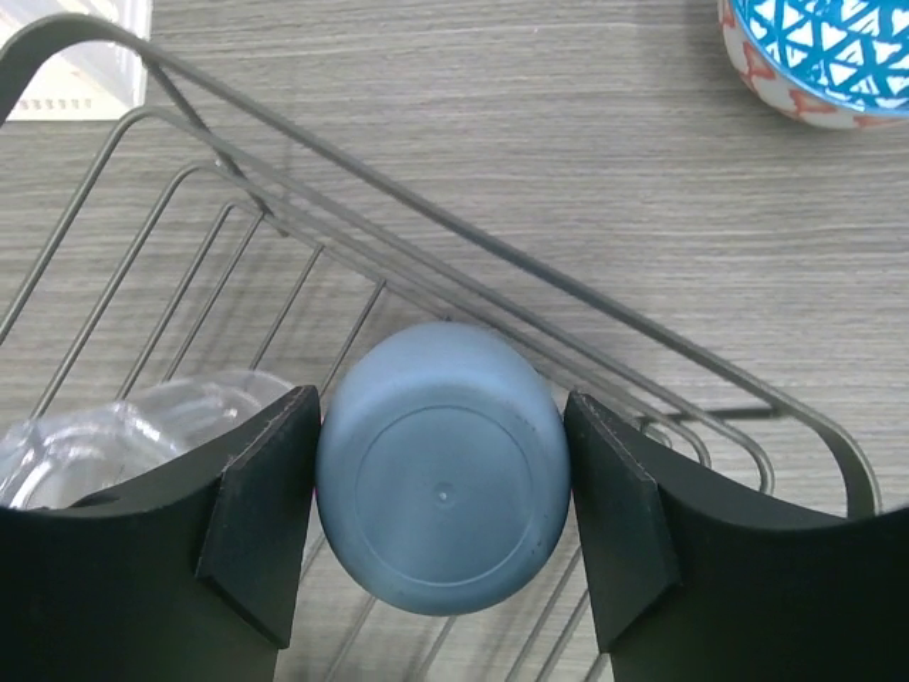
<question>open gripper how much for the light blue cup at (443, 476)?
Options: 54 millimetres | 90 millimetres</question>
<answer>54 millimetres</answer>
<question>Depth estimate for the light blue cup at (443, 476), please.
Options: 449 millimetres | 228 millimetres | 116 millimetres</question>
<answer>116 millimetres</answer>
